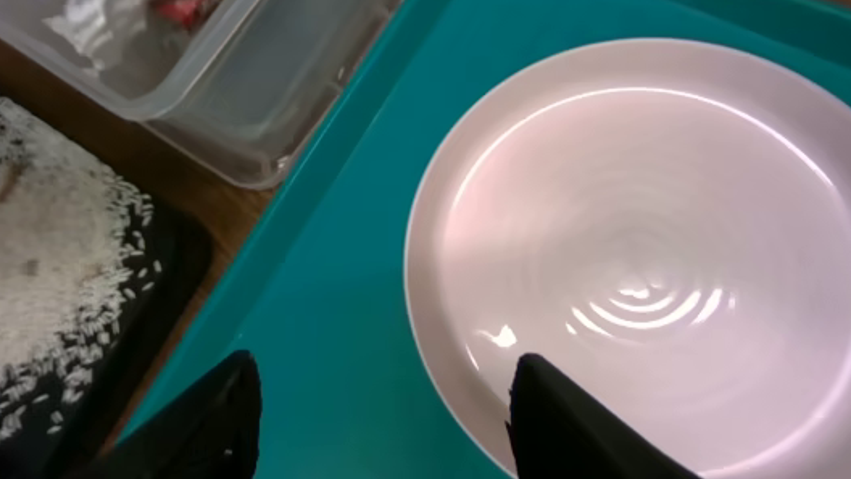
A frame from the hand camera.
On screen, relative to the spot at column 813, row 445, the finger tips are higher.
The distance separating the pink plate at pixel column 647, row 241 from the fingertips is 6 inches.
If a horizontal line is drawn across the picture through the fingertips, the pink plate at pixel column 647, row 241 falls above it.
